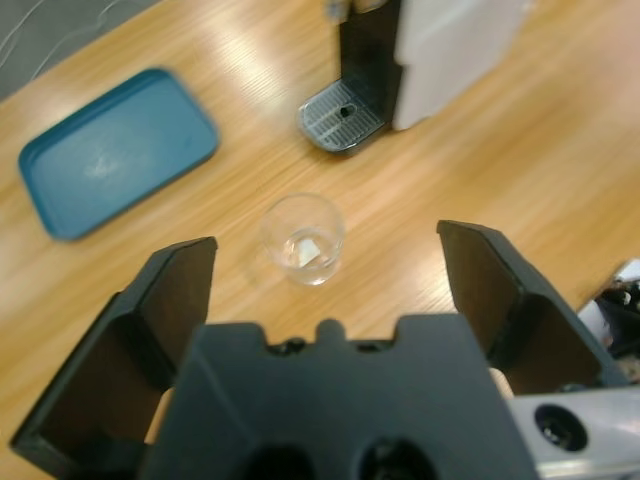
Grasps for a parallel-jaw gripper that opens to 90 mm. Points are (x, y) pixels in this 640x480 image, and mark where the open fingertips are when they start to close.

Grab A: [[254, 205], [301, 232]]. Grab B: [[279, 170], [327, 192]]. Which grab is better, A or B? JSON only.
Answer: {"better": "A", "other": "misses"}

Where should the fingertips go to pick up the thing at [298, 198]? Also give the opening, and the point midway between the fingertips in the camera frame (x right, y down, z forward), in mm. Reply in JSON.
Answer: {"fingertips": [[262, 209], [325, 230]], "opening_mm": 78, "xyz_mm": [-38, -45, 340]}

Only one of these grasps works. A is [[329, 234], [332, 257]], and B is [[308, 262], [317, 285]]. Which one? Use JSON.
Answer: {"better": "B", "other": "misses"}

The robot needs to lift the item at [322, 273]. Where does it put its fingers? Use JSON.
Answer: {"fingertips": [[283, 284], [295, 259]]}

